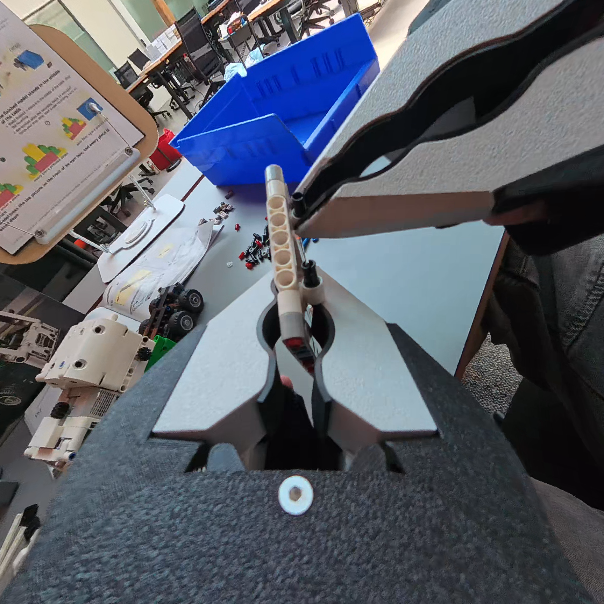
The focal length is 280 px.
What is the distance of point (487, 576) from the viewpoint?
0.137 ft

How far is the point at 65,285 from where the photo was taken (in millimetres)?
1255

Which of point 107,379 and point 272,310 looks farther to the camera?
point 107,379

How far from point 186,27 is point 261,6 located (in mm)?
1944

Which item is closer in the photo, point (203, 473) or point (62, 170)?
point (203, 473)

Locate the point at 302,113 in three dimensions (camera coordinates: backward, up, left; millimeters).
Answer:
(-531, 357, 0)

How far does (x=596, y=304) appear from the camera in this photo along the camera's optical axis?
24.7 cm

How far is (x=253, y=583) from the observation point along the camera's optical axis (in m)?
0.04

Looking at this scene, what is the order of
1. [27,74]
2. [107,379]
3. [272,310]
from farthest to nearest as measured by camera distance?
[27,74] > [107,379] > [272,310]

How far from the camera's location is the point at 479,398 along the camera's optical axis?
2.604ft

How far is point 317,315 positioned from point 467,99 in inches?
3.58

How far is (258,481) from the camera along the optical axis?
52 millimetres

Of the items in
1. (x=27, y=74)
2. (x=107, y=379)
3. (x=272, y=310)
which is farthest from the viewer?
(x=27, y=74)

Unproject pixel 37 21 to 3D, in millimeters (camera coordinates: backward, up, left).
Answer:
(-4718, 4777, 4513)

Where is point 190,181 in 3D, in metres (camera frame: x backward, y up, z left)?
(-0.644, 0.277, 0.257)

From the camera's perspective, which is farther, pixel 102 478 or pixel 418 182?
pixel 418 182

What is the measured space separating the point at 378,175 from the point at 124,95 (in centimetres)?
59.2

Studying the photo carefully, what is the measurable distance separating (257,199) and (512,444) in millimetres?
493

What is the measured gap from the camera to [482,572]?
42 millimetres

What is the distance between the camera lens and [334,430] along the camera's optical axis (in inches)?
2.87

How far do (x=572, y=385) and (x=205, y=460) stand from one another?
0.35 meters

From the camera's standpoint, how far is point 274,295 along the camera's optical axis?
0.362 ft

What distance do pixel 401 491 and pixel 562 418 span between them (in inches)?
16.29
